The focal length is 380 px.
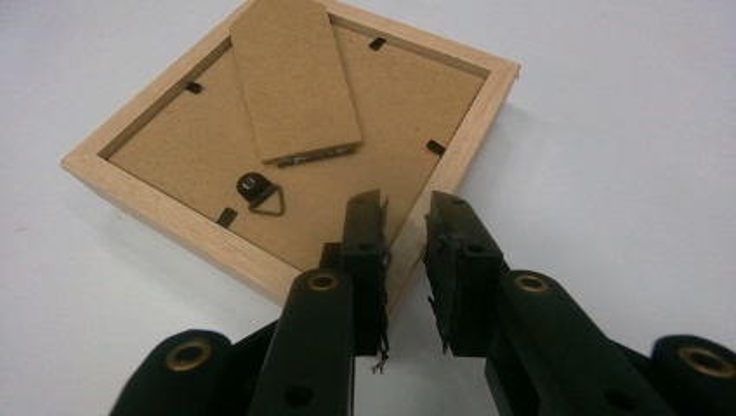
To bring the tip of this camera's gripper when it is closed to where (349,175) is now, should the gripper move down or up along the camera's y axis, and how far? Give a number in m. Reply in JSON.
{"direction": "up", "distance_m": 0.019}

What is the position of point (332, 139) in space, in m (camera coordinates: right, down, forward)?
(-0.012, -0.024, 0.128)

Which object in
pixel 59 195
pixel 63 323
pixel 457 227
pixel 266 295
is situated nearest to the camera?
pixel 457 227

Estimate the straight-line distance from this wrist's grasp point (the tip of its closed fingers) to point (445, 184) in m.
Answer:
0.022

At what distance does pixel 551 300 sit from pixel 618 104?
0.502 feet

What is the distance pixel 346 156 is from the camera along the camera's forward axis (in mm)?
130

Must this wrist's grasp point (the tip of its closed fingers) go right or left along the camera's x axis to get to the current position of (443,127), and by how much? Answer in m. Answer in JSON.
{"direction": "right", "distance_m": 0.019}

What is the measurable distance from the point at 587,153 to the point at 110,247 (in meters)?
0.197

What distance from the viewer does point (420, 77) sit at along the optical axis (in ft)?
0.513

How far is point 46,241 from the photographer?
144 millimetres

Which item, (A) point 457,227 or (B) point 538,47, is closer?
(A) point 457,227

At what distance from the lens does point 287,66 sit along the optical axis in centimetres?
15.0

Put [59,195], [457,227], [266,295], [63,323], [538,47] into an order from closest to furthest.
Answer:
[457,227]
[266,295]
[63,323]
[59,195]
[538,47]

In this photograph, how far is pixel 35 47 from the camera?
0.199 meters

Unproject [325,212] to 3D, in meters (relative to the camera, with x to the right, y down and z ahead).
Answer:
(-0.013, 0.001, 0.117)

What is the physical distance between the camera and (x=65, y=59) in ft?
0.638

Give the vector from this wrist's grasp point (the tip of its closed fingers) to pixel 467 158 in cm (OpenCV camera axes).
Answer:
(2.4, -2.5, 1.0)

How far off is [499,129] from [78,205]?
7.06 inches

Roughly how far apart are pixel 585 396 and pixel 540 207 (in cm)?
11.2

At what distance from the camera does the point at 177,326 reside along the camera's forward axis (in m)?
0.128

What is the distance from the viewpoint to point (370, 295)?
7.6cm

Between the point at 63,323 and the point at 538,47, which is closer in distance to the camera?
the point at 63,323

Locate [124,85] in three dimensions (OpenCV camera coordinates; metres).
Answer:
(-0.120, -0.061, 0.185)

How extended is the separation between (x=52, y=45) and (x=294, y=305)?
23.1cm

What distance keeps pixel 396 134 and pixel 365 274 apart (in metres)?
0.074

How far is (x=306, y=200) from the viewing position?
0.120 m
